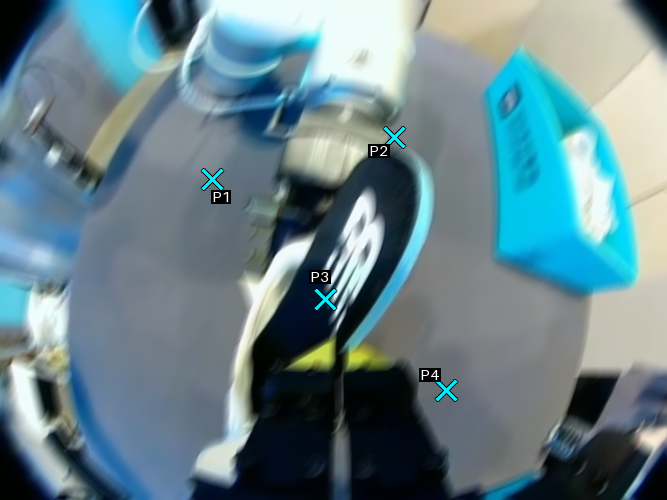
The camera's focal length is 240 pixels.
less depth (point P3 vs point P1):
Point P3.
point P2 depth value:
30.0 cm.
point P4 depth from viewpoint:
23.6 cm.
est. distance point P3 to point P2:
27.5 cm.
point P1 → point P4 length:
39.6 cm.
